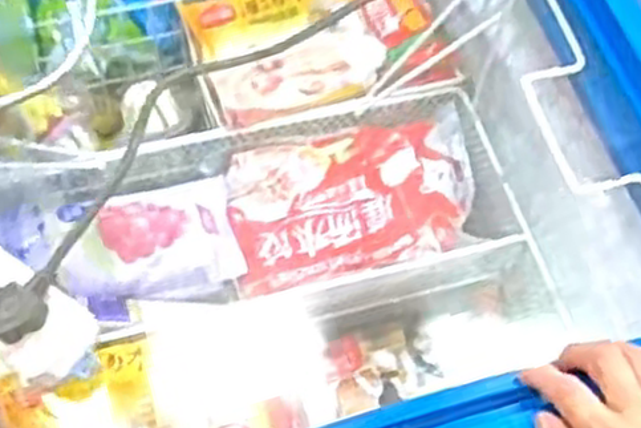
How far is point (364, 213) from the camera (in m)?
0.83
